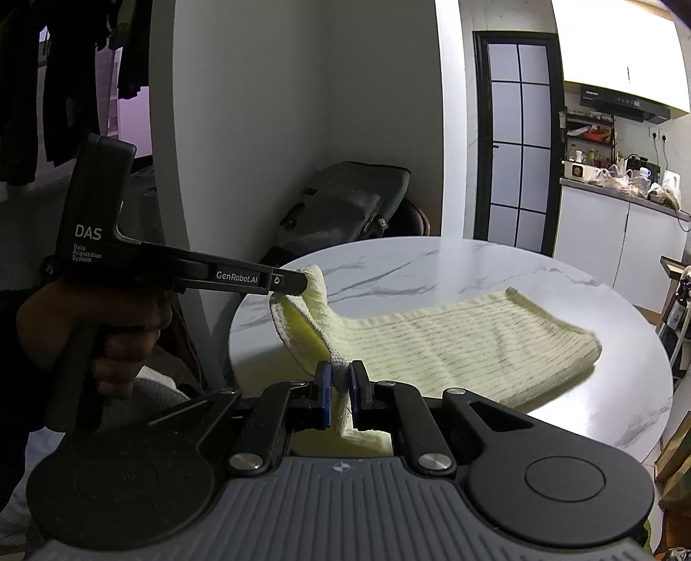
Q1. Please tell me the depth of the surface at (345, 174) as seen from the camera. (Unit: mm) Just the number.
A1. 997

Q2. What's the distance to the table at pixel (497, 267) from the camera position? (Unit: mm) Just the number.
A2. 486

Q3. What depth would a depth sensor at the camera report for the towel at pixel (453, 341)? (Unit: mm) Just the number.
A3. 295

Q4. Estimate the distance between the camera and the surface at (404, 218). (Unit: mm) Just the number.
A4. 957

